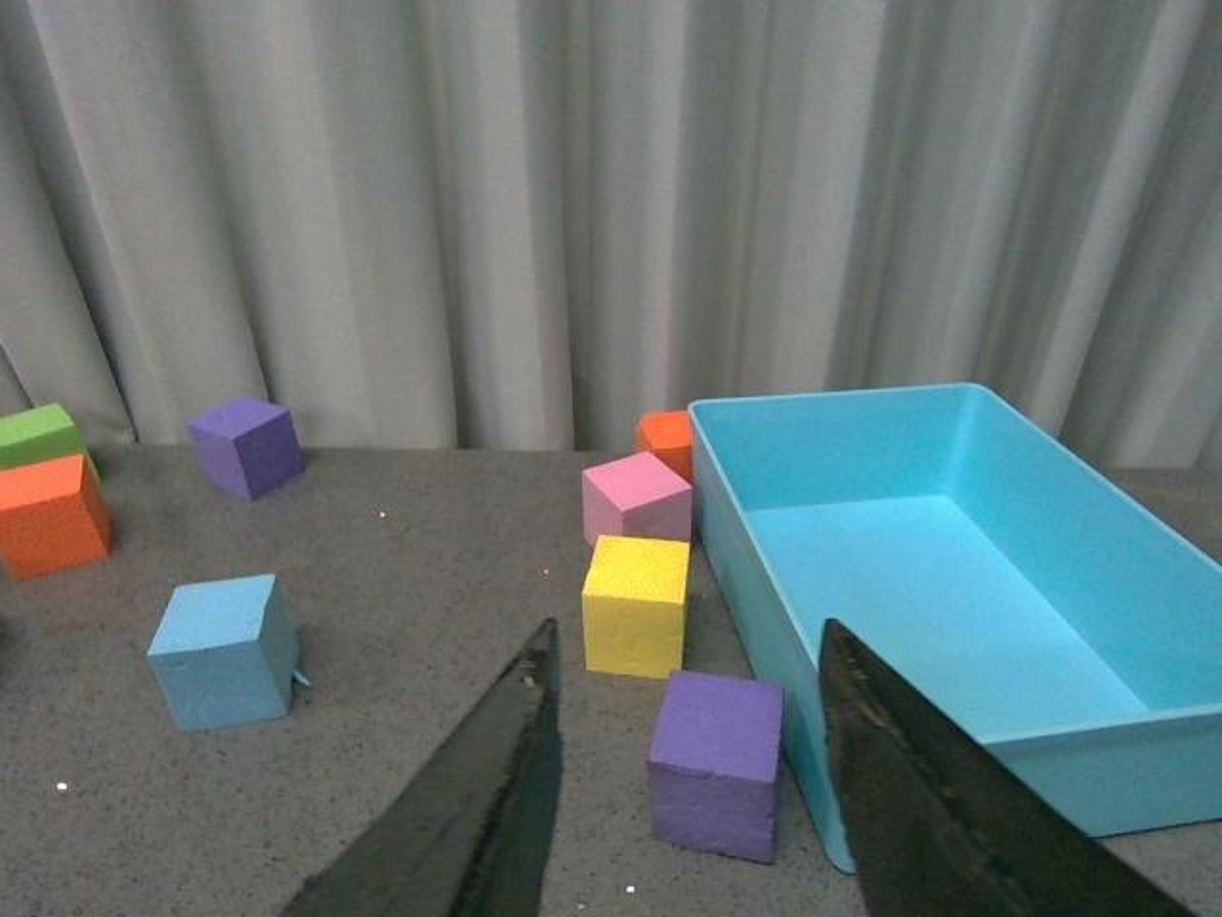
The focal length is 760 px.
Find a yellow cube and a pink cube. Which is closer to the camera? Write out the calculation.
Yellow cube: at (634, 597), depth ≈ 42.8 cm
Pink cube: at (634, 497), depth ≈ 52.6 cm
Comparison: 42.8 < 52.6
Closer to the camera: yellow cube
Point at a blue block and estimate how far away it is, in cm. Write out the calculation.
Position in the image: (222, 650)
Opposite edges: (150, 663), (298, 642)
Size in pixels = sqrt((298 - 150)^2 + (663 - 642)^2) = 149 px
Actual size ≈ 8.5 cm
Depth = focal length * actual size / size in pixels = 760 * 8.5 / 149 = 43.4 cm
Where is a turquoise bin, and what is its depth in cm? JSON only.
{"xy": [919, 516], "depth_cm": 61.3}
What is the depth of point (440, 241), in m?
0.648
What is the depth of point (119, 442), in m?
0.734
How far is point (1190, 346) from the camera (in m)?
0.642
